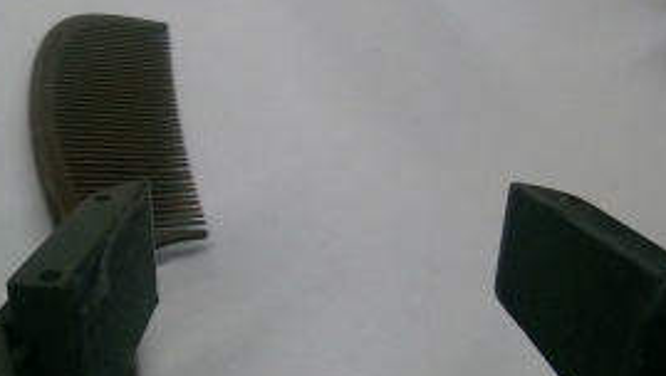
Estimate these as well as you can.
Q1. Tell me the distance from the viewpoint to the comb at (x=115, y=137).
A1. 183 mm

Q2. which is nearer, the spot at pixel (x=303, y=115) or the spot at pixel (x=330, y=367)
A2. the spot at pixel (x=330, y=367)

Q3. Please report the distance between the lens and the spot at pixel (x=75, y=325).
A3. 65 mm

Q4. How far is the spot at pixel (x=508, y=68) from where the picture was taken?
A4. 299 mm

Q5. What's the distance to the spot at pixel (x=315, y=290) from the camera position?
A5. 183 mm

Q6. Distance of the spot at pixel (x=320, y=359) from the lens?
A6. 171 mm

